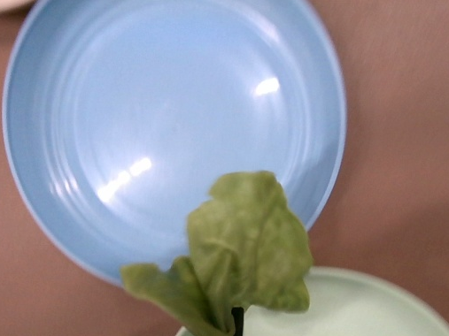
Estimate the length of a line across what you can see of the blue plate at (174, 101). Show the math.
True span ≈ 19.8 cm
Opposite edges: (3, 135), (344, 135)
Span in the image = 344 - 3 = 341 px
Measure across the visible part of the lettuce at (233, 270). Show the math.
True span ≈ 6.1 cm
Opposite edges: (180, 321), (294, 214)
Span in the image = √((294 - 180)² + (321 - 214)²) = 156 px
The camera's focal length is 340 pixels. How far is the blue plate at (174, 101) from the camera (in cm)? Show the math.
Distance = focal length × true span / span in the image = 340 × 19.8 / 341 = 19.7 cm
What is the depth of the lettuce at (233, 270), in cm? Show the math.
Distance = focal length × true span / span in the image = 340 × 6.1 / 156 = 13.3 cm
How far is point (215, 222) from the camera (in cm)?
13.6
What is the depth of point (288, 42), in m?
0.190
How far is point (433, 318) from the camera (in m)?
0.200
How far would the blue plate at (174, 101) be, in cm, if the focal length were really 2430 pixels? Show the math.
Distance = focal length × true span / span in the image = 2430 × 19.8 / 341 = 141.1 cm
